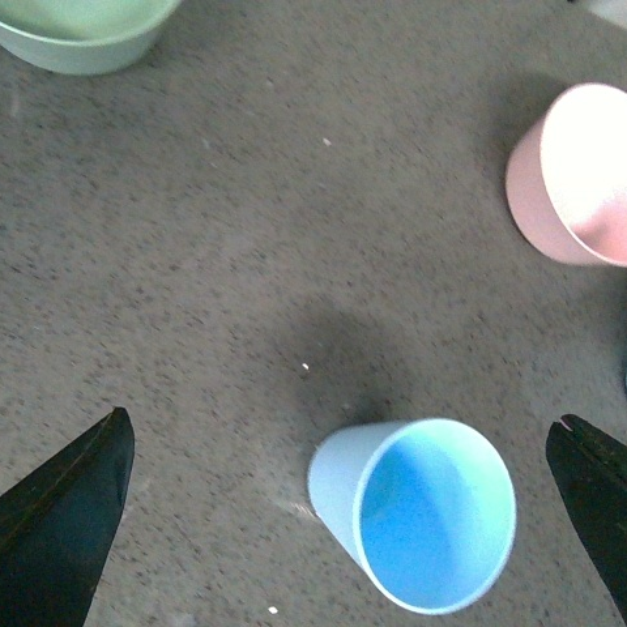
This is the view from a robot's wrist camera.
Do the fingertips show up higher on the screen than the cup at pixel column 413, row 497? yes
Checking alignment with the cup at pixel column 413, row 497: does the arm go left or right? right
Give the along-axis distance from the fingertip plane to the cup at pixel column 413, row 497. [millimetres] 107
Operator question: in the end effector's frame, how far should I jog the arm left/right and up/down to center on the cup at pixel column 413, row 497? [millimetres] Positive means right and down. [54, 141]
